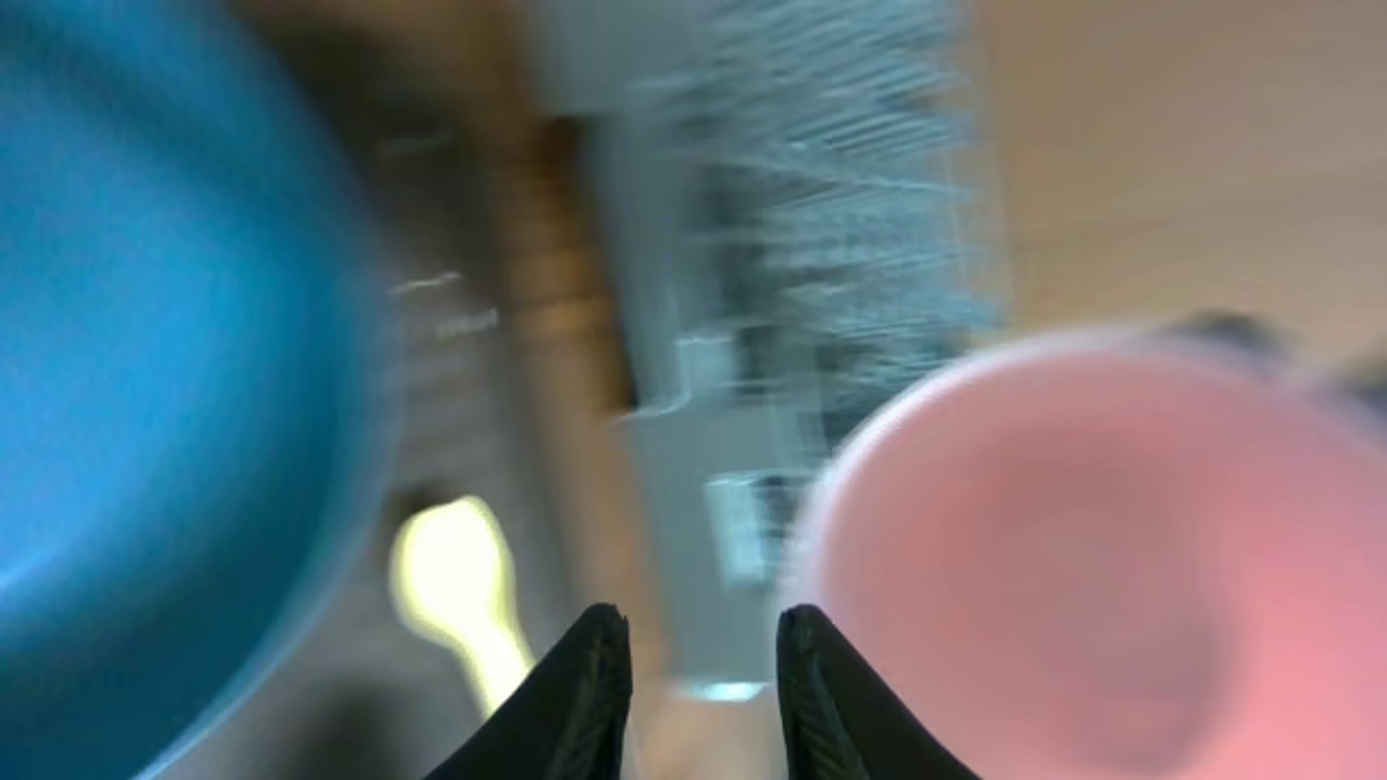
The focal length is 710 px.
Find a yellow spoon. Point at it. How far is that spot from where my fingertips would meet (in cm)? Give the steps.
Where the fingertips would meet: at (691, 641), depth ≈ 9.5 cm
Yellow spoon: at (449, 555), depth ≈ 26.5 cm
Ahead = object depth - fingertip depth = 26.5 - 9.5 = 17.0 cm
Right of the fingertips ≈ -9.3 cm
Down from the fingertips ≈ 2.8 cm
Total distance = √(ahead² + right² + down²) = √(17.0² + (-9.3)² + 2.8²) = 19.6 cm
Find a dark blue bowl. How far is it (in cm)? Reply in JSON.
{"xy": [196, 443], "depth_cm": 19.9}
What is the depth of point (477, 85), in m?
0.309
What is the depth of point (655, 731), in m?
0.370
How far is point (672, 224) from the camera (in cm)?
34.8
